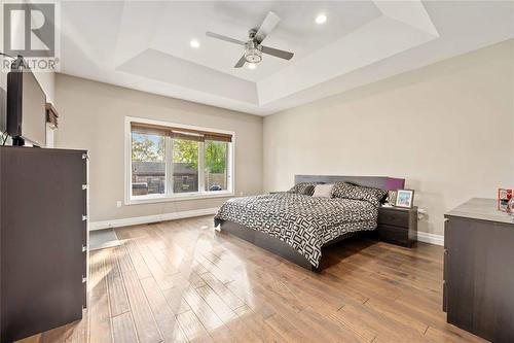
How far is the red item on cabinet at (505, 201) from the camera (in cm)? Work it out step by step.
Edge pixels: (506, 188), (506, 211)
Actual size ≈ 23.4 cm
Size in pixels = 211 − 188 = 23 px
Focal length ≈ 210 px
Depth = focal length × actual size ÷ size in pixels = 210 × 23.4 ÷ 23 = 213.7 cm
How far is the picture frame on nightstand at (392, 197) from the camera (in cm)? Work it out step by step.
Edge pixels: (392, 190), (391, 205)
Actual size ≈ 25.0 cm
Size in pixels = √((392 − 391)² + (205 − 190)²) = 15 px
Depth = focal length × actual size ÷ size in pixels = 210 × 25.0 ÷ 15 = 350.0 cm
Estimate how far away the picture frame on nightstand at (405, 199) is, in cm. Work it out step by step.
Edge pixels: (395, 197), (414, 197)
Actual size ≈ 28.8 cm
Size in pixels = 414 − 395 = 19 px
Depth = focal length × actual size ÷ size in pixels = 210 × 28.8 ÷ 19 = 318.3 cm
